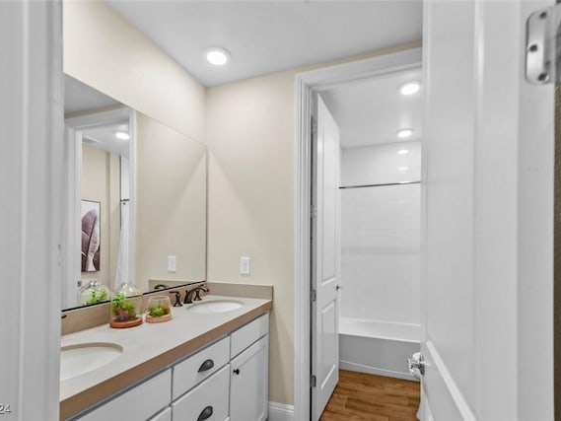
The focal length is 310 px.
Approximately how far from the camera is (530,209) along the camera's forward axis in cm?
36

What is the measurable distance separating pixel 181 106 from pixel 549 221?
2.17 metres

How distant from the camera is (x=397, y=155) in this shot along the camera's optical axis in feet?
12.3

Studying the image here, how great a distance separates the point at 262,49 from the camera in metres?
1.92

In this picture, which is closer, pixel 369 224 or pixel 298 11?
pixel 298 11

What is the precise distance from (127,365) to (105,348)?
0.29m

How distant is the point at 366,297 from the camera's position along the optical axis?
3.80 metres

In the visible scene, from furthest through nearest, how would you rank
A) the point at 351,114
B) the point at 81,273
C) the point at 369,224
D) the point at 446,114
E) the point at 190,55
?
the point at 369,224, the point at 351,114, the point at 190,55, the point at 81,273, the point at 446,114

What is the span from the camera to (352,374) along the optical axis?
9.70 feet

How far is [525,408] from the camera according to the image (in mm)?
357

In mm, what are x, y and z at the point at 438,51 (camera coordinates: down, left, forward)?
(-383, -379, 759)

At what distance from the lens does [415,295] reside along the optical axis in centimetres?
361

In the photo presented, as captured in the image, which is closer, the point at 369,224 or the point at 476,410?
the point at 476,410

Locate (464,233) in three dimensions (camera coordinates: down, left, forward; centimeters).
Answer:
(4, -32, 54)

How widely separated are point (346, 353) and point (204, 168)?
2.25 m

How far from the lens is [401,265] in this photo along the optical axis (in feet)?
12.1

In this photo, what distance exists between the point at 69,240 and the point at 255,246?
1.12m

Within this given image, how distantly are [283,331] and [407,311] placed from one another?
2.13 metres

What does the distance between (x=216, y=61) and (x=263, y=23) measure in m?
0.48

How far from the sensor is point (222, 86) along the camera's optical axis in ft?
7.66

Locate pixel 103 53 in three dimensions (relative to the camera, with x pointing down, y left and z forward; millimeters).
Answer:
(-791, 898, 1529)

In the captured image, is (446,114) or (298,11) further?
(298,11)

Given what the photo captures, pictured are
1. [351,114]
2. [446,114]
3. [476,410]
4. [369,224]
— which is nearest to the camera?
[476,410]
